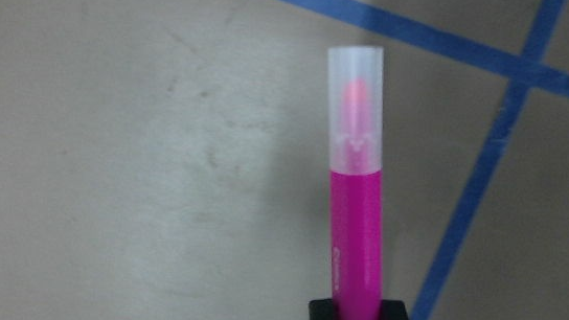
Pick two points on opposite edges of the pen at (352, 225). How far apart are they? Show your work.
True size ≈ 1.5 cm
Endpoints: (332, 225), (381, 225)
Size in the image = 381 - 332 = 49 px
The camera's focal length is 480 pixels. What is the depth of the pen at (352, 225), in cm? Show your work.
Depth = focal length × true size / size in the image = 480 × 1.5 / 49 = 14.7 cm
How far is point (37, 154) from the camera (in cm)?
22.3
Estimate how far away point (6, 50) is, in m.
0.214
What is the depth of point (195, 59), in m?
0.215
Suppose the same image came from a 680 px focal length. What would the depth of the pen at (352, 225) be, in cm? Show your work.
Depth = focal length × true size / size in the image = 680 × 1.5 / 49 = 20.8 cm
